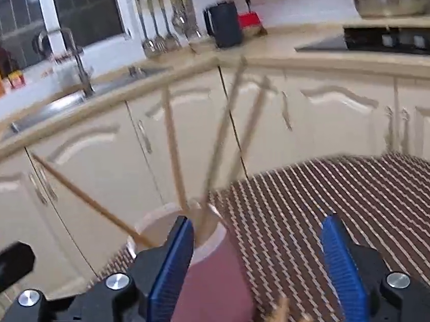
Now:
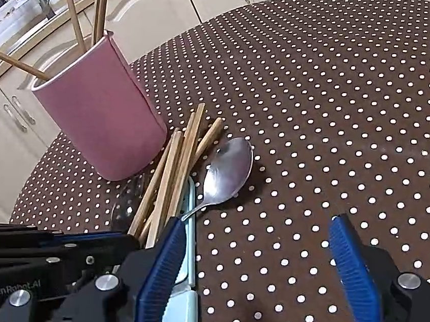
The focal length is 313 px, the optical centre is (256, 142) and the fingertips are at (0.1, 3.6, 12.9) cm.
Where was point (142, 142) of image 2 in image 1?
[234, 316]
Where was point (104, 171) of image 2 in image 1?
out of view
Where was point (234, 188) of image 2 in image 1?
out of view
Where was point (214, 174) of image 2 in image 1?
out of view
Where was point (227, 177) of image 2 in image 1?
out of view
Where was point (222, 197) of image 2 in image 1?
out of view
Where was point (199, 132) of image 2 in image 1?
out of view
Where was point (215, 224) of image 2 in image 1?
out of view
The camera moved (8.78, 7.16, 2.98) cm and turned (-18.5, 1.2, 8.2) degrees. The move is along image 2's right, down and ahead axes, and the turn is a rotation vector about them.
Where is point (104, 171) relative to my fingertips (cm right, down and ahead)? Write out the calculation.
Same point in image 1: out of view, so can't triangulate
Estimated depth ≈ 24.6 cm
Right of the camera ≈ -13.1 cm
Down from the camera ≈ 2.5 cm
Offset = (right, down, depth) - fingertips = (-13.1, 2.5, 24.6) - (0.1, 3.6, 12.9) = (-13.2, -1.1, 11.7) cm
Is that point where the fingertips would close? no
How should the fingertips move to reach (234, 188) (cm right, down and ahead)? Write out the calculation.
Same point in image 1: out of view, so can't triangulate
Estimated depth ≈ 19.5 cm
Right of the camera = (x - centre x) × depth / focal length = (234 - 256) × 19.5 / 313 = -1.4 cm
Down from the camera = (y - centre y) × depth / focal length = (188 - 142) × 19.5 / 313 = 2.9 cm
Offset = (right, down, depth) - fingertips = (-1.4, 2.9, 19.5) - (0.1, 3.6, 12.9) = (-1.5, -0.7, 6.6) cm
Is that point where the fingertips would close? no
